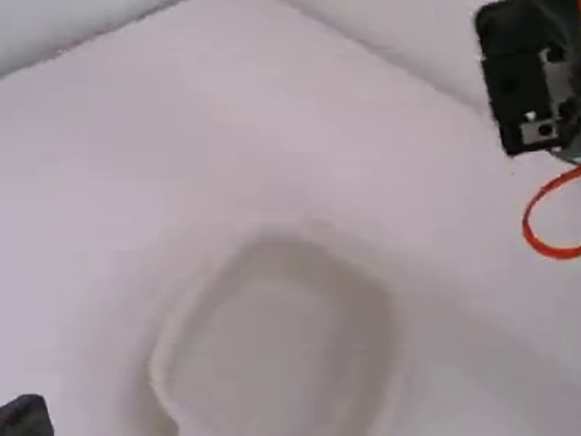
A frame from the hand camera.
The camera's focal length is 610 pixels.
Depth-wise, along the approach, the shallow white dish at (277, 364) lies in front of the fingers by 0.254 meters.
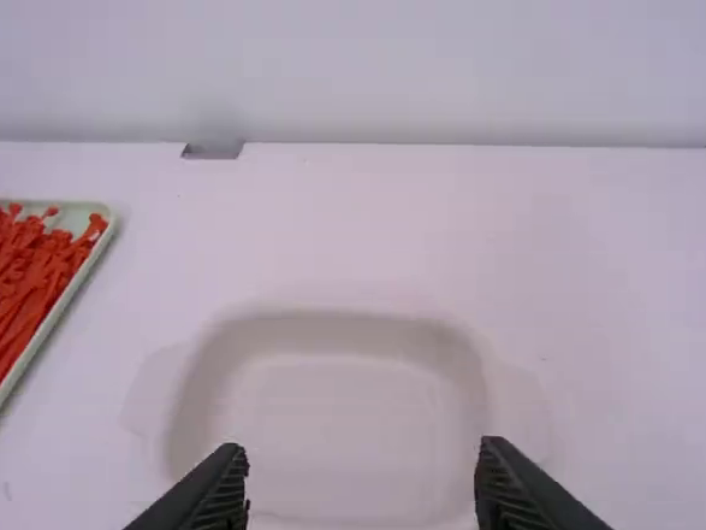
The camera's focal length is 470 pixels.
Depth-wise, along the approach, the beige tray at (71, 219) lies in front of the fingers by 0.352 meters.
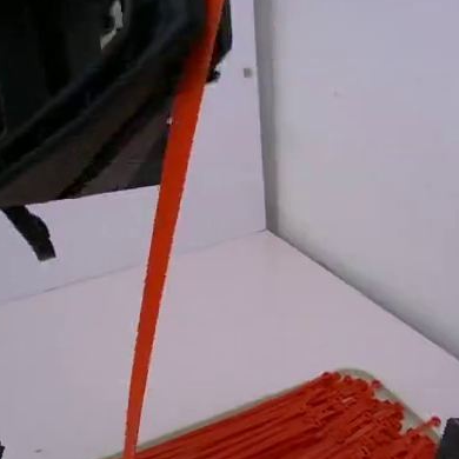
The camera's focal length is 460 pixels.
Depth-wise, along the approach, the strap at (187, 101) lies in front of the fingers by 0.024 meters.
